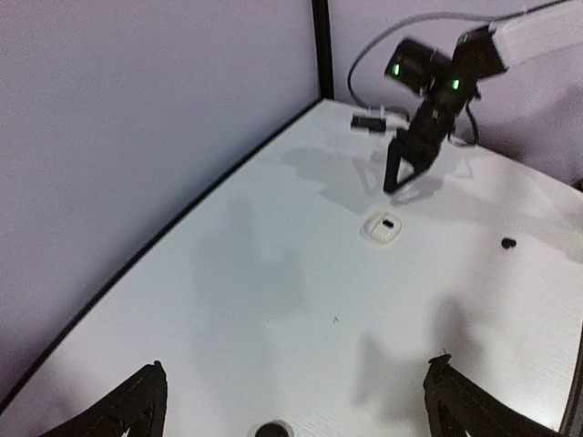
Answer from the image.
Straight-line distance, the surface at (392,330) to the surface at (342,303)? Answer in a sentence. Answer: Measured point to point, the surface at (392,330) and the surface at (342,303) are 0.080 m apart.
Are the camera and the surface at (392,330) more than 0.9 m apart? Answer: no
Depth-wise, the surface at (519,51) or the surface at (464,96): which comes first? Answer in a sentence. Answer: Of the surface at (519,51) and the surface at (464,96), the camera is closer to the surface at (519,51).
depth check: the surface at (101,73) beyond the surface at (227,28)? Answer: no
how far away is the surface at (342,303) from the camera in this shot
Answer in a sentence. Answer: Seen from the camera, the surface at (342,303) lies at a depth of 0.419 m.
